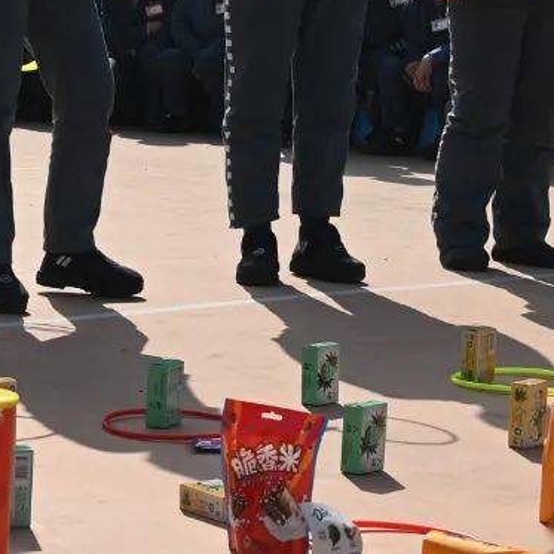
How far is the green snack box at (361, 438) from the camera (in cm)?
451.6
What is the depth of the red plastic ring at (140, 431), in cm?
484.4
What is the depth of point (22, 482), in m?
3.980
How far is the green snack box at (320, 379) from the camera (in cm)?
521.1
